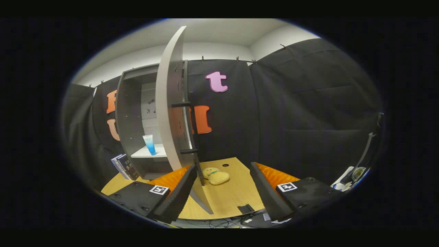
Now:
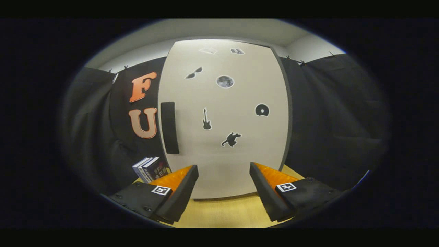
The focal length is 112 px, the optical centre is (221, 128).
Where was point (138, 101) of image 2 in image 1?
[112, 112]
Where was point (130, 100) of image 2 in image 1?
[107, 111]
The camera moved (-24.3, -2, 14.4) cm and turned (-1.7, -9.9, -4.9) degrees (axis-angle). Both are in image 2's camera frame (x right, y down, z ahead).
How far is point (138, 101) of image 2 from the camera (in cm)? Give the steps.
Same point in image 1: (112, 112)
Lens distortion: too large to triangulate
Estimated depth: about 82.4 cm
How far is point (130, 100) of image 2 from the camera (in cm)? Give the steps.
Same point in image 1: (107, 111)
Lens distortion: too large to triangulate
Estimated depth: about 80.9 cm
